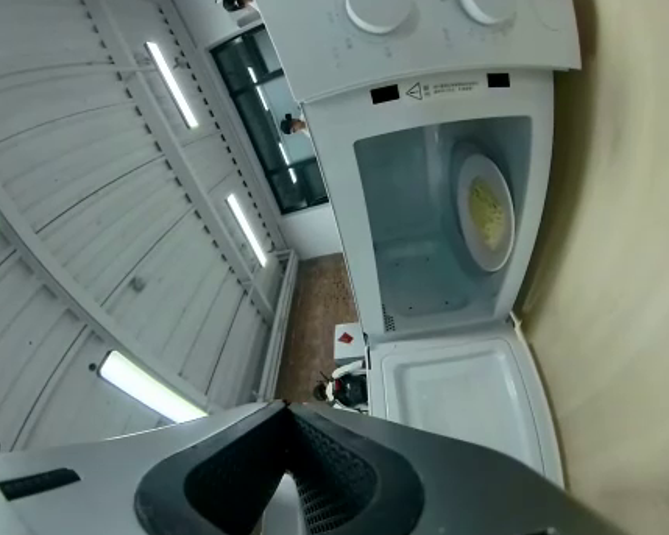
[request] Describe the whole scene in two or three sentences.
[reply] The view is turned on its side, with an open white microwave holding a white dish of yellow food on a pale, light-coloured surface. Part of a grey and black gripper fills the bottom edge. Behind is a large room with a white panelled ceiling, bright strip lights, dark-framed windows and a brown floor, with people in the distance.
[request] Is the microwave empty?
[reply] No, there is a dish inside it.
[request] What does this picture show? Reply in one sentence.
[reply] It shows a sideways view of an open white microwave with a plate of yellow food inside, seen from a camera on a gripper in a large room.
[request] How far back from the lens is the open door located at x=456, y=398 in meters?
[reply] 0.29 meters
